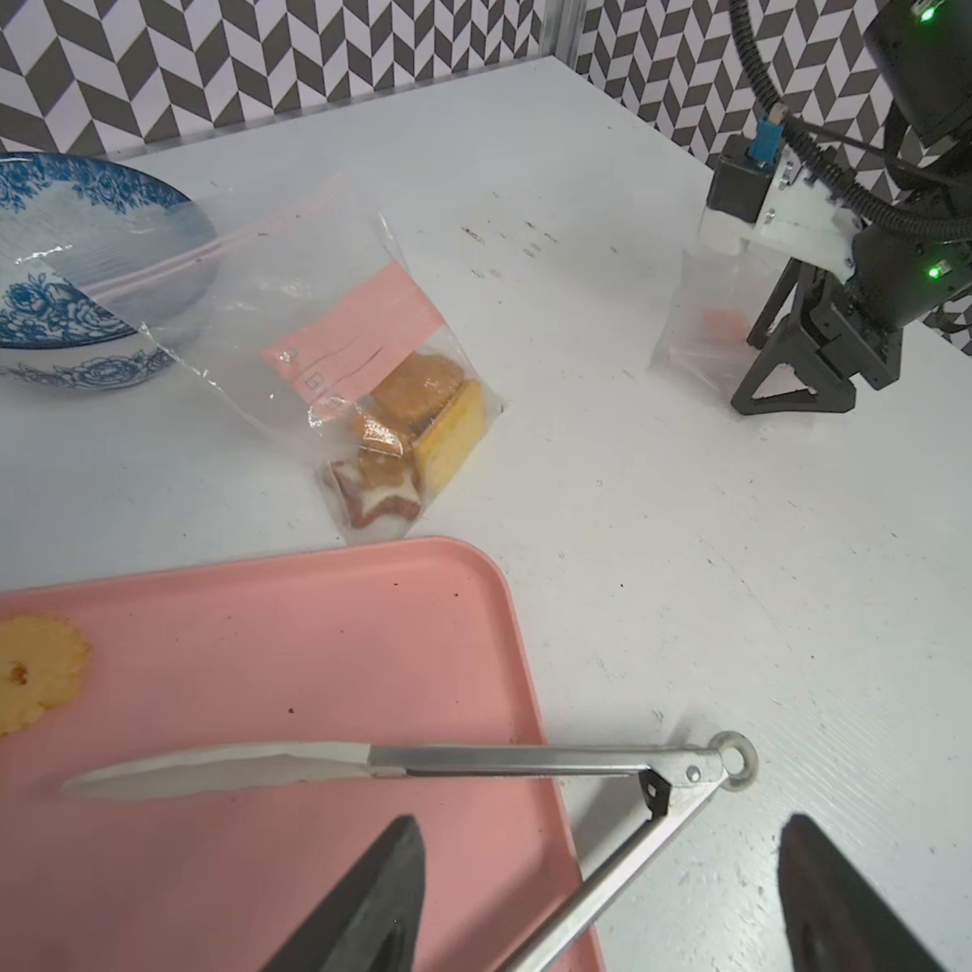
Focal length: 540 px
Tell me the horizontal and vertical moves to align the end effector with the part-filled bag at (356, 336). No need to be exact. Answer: 99 millimetres left and 41 millimetres up.
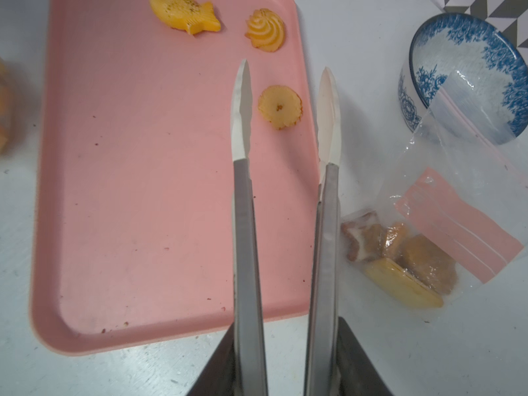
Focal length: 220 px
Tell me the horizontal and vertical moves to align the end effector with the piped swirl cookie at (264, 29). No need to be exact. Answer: 11 millimetres left and 137 millimetres up.
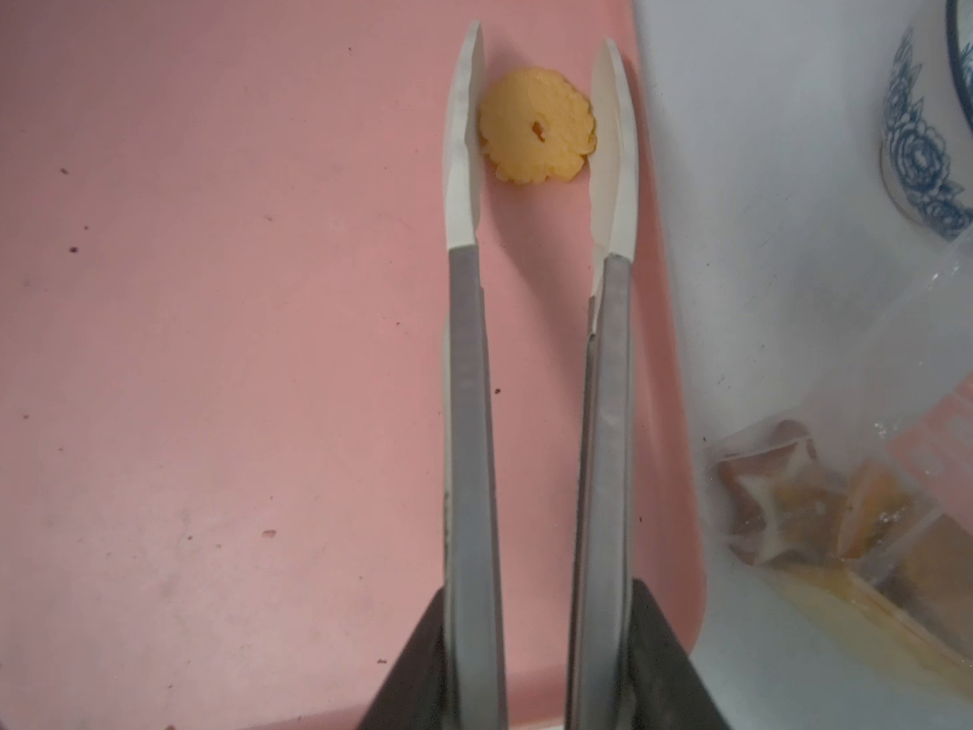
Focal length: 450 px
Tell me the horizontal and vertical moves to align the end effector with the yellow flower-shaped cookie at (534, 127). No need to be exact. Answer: 7 millimetres right and 85 millimetres up.
